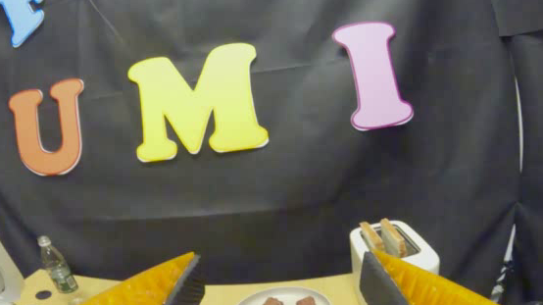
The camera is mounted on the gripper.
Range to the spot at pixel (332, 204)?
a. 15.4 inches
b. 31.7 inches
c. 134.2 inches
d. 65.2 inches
b
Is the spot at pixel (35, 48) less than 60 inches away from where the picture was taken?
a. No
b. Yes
b
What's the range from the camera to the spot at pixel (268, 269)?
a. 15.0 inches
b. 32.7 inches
b
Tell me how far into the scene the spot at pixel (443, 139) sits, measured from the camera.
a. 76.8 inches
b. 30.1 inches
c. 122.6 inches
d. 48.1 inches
b
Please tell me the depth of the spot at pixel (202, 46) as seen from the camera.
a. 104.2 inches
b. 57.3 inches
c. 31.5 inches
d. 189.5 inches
c
